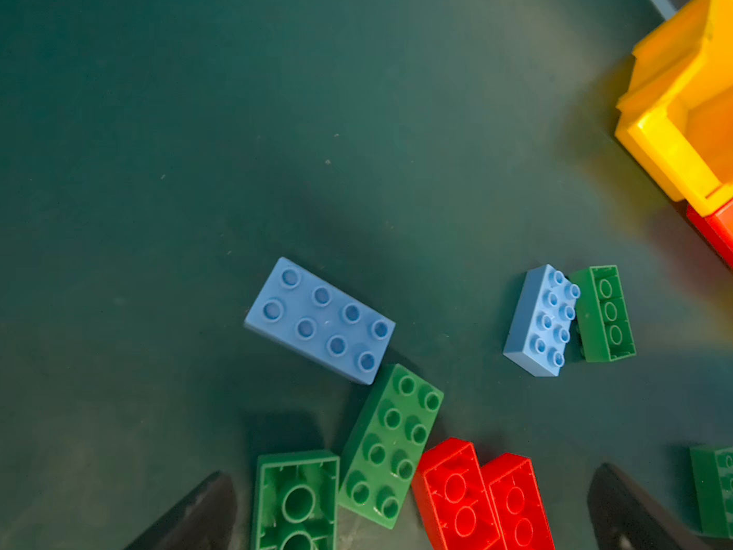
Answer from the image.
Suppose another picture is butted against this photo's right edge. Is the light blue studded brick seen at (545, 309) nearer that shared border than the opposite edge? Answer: yes
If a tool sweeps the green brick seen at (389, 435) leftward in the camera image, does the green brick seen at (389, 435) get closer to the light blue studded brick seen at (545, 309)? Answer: no
